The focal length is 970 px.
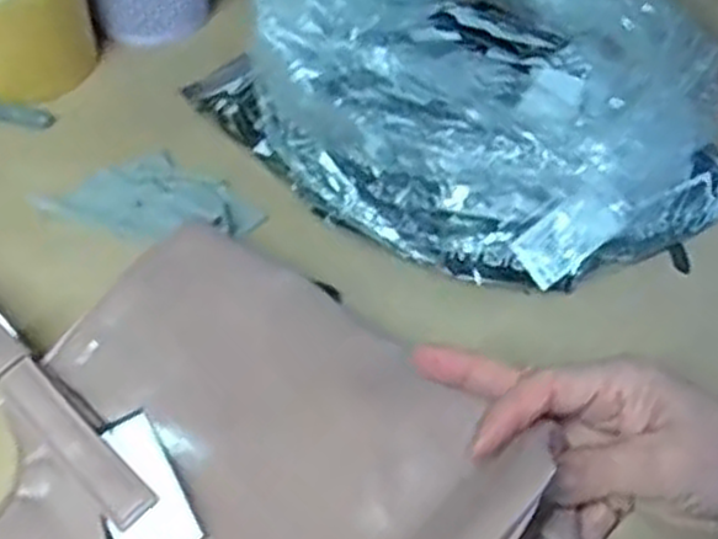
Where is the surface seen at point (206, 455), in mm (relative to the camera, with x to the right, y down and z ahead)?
(-67, 82, 443)

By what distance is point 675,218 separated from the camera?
55.2 cm

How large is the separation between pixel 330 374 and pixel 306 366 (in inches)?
0.50

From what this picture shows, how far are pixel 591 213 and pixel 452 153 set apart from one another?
0.275 ft

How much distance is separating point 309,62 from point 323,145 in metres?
0.047

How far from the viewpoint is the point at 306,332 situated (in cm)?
47.9

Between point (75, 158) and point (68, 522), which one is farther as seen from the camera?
point (75, 158)

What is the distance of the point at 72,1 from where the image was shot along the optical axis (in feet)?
2.166

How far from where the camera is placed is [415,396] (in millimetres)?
442

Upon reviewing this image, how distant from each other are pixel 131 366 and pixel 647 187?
0.293 metres

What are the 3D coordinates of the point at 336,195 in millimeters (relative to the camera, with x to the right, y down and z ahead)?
(-12, -42, 545)

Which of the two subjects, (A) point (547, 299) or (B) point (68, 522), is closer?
(B) point (68, 522)

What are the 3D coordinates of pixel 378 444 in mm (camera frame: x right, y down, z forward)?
(9, 77, 434)

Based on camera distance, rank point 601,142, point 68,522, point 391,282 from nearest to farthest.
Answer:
point 68,522
point 601,142
point 391,282

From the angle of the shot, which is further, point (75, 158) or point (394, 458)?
point (75, 158)

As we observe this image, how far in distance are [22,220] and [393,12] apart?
9.90 inches

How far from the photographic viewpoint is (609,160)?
50.3 cm

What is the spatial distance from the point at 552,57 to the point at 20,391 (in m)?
0.381

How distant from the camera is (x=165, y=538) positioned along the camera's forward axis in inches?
16.55

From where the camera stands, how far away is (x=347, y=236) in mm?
559

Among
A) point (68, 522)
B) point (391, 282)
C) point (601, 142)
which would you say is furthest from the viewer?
point (391, 282)

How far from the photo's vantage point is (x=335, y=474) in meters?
0.433

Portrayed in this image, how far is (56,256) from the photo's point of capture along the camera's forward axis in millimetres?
547
